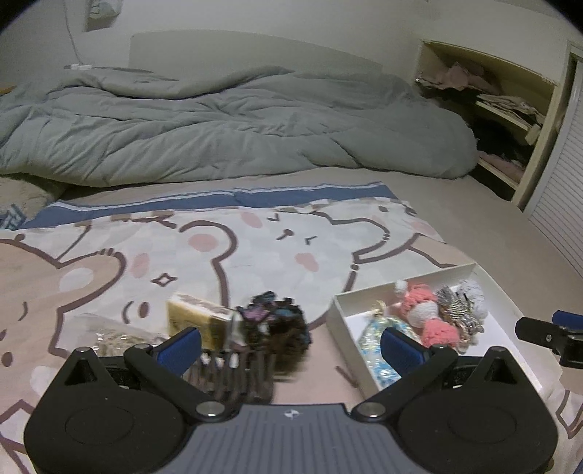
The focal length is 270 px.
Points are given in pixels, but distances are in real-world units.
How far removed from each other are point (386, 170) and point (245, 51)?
2.416 feet

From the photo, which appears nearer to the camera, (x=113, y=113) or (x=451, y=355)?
(x=451, y=355)

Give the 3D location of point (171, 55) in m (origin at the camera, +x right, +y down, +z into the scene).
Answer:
(-0.462, -0.809, 0.736)

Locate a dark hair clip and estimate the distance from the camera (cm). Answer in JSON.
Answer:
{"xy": [277, 325], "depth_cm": 26.5}

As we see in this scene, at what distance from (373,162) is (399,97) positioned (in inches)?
19.91

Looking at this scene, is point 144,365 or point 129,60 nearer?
point 144,365

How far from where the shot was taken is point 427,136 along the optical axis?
879mm

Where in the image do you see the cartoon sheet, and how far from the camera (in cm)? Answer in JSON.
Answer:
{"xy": [219, 248], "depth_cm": 41.3}

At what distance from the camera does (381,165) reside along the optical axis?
0.80m

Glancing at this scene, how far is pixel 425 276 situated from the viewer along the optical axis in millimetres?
378

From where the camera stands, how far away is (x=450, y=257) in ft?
1.57

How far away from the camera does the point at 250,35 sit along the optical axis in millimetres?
791

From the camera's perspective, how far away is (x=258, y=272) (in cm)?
39.5

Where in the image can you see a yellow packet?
(199, 321)

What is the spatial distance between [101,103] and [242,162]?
473 mm

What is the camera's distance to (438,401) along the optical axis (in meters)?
0.06

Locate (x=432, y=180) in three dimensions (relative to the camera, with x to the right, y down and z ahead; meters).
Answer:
(0.514, -0.312, 0.861)

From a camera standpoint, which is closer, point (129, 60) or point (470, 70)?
point (129, 60)

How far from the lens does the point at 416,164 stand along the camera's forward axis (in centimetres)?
83.3

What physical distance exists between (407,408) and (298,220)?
18.24 inches
